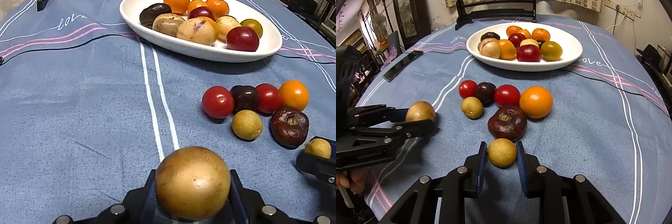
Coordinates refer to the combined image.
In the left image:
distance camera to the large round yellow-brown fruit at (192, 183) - 9.5cm
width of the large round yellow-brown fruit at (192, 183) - 4.2cm
